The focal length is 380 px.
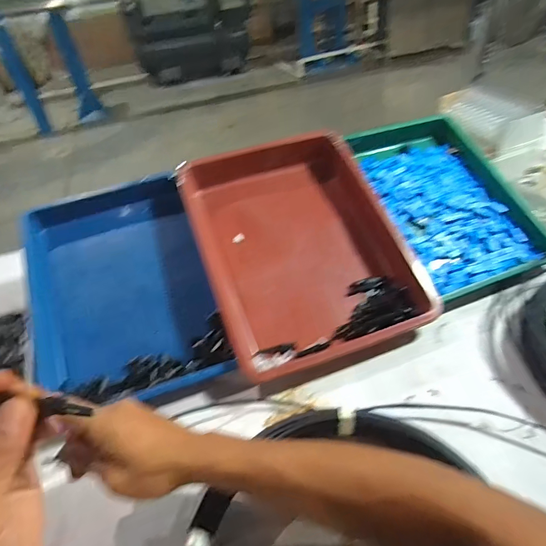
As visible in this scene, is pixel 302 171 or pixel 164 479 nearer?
pixel 164 479

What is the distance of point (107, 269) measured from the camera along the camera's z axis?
0.55 m

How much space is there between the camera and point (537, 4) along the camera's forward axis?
1.17 m

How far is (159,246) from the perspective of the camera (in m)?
0.57

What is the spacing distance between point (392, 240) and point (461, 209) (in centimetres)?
16.2

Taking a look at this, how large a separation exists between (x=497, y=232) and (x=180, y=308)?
488 mm

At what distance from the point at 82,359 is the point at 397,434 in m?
0.38

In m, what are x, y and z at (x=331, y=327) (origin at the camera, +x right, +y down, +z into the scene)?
(0.078, 0.073, 0.513)

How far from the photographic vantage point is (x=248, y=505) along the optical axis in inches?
13.98

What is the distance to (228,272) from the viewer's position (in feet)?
1.79

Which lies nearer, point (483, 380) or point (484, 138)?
point (483, 380)

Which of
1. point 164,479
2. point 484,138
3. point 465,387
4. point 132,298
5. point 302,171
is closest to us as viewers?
point 164,479

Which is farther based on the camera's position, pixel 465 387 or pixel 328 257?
pixel 328 257

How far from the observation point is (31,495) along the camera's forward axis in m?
0.24

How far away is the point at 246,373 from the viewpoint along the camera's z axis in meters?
0.47

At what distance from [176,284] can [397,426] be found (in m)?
0.34

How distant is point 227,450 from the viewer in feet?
1.06

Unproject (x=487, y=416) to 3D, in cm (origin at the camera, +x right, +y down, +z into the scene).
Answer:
(22.7, 15.2, 40.7)

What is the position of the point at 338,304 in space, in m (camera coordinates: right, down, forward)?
(0.090, 0.043, 0.530)

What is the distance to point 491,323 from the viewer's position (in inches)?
19.58

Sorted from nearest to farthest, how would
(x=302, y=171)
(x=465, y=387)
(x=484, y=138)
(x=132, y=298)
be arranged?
1. (x=465, y=387)
2. (x=132, y=298)
3. (x=302, y=171)
4. (x=484, y=138)

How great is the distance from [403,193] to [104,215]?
462 mm

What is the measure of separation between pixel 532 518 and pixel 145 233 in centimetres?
53.0
